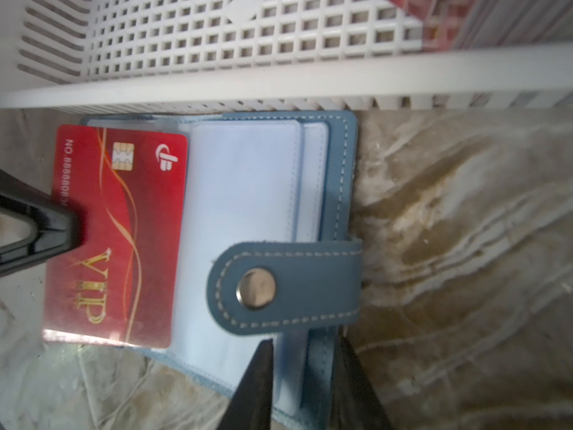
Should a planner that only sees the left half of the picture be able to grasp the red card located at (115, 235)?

yes

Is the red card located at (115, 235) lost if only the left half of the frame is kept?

no

